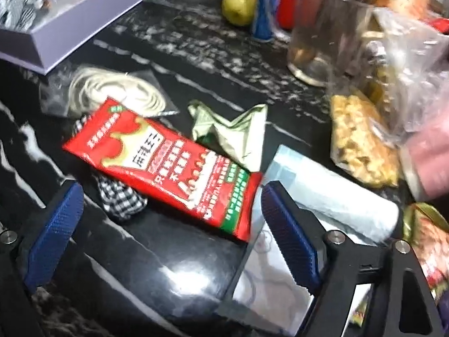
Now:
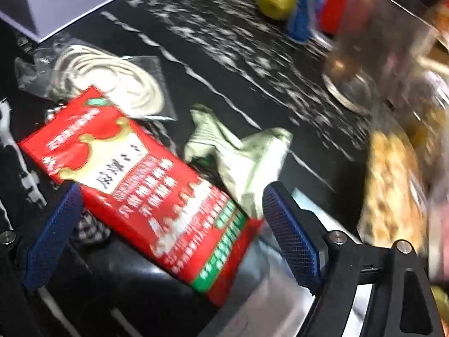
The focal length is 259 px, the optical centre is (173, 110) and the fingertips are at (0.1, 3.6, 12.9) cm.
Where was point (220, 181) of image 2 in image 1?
[222, 150]
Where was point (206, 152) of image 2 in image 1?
[207, 132]
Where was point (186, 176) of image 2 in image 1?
[196, 149]
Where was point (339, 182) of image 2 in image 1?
[314, 139]
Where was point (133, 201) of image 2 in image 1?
[163, 172]
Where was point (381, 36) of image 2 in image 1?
[330, 21]
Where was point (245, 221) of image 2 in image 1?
[248, 175]
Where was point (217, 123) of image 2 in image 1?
[210, 112]
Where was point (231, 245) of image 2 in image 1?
[242, 193]
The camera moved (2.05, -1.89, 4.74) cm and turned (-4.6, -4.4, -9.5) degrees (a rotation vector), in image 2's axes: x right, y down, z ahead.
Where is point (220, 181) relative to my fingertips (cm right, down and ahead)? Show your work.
Same point in image 1: (222, 150)
Lens distortion: small
Without the rotation = (222, 150) rotated by (4.6, 4.4, 9.5) degrees = (237, 139)
Shift in y = 139 − 181 = -42 px
Pixels from centre = 139 − 110 = 29 px
Depth = (focal length × move down − pixels from centre × move ahead) ÷ shift = (259 × (-1.89) − 29 × 4.74) ÷ (-42) = (-489.51 − 137.46) ÷ (-42) = -626.97 ÷ (-42) = 14.9 cm
Right of the camera ≈ 2.8 cm
Down from the camera ≈ 4.2 cm
Offset = (right, down, depth) − fingertips = (2.8, 4.2, 14.9) − (0.1, 3.6, 12.9) = (2.7, 0.6, 2.0) cm
If I closed now, would that point be between the fingertips? no
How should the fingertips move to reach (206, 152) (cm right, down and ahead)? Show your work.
Same point in image 1: (207, 132)
Lens distortion: small
Without the rotation = (207, 132) rotated by (4.6, 4.4, 9.5) degrees = (225, 118)
Shift in y = 118 − 152 = -34 px
Pixels from centre = 118 − 110 = 8 px
Depth = (focal length × move down − pixels from centre × move ahead) ÷ shift = (259 × (-1.89) − 8 × 4.74) ÷ (-34) = (-489.51 − 37.92) ÷ (-34) = -527.43 ÷ (-34) = 15.5 cm
Right of the camera = (x − centre x) × depth ÷ focal length = (206 − 173) × 15.5 ÷ 259 = 2.0 cm
Down from the camera = (y − centre y) × depth ÷ focal length = (152 − 110) × 15.5 ÷ 259 = 2.5 cm
Offset = (right, down, depth) − fingertips = (2.0, 2.5, 15.5) − (0.1, 3.6, 12.9) = (1.9, -1.1, 2.6) cm
If I closed now, would that point be between the fingertips? no
